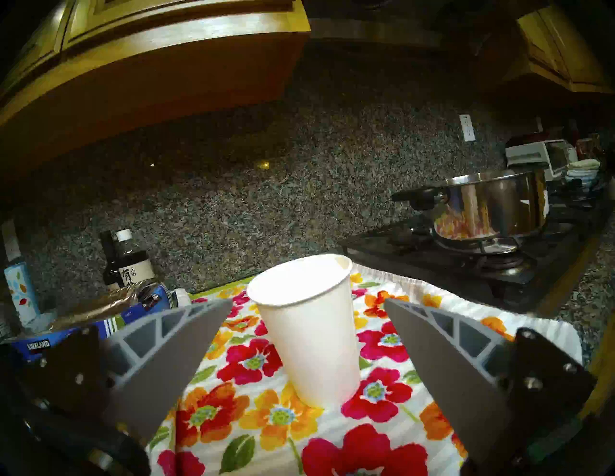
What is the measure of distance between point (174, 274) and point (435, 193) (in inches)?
24.10

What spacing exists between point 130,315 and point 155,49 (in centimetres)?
39.6

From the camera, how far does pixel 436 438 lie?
0.120 metres

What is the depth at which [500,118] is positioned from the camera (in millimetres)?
936

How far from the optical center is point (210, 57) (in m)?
0.372

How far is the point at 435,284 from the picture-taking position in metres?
0.320

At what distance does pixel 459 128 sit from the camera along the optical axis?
849 mm

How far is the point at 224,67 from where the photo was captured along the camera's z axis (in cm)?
42.1

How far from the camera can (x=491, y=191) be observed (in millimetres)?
266

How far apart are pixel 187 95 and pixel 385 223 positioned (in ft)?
2.204

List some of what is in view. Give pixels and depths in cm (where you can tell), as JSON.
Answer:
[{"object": "white paper water cup", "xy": [310, 333]}, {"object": "shiny steel pot", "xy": [493, 206], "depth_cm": 27.4}]

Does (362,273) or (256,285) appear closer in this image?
(256,285)

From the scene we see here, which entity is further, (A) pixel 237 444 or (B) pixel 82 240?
(B) pixel 82 240

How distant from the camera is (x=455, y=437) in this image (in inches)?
4.52

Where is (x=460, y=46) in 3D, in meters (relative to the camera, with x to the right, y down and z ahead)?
(0.626, -0.784, 0.756)

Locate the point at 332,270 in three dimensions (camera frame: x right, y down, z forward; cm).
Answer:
(2.3, 2.7, 20.3)

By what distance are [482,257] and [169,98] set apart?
2.194ft

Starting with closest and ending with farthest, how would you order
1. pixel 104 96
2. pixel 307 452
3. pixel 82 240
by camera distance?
1. pixel 307 452
2. pixel 104 96
3. pixel 82 240
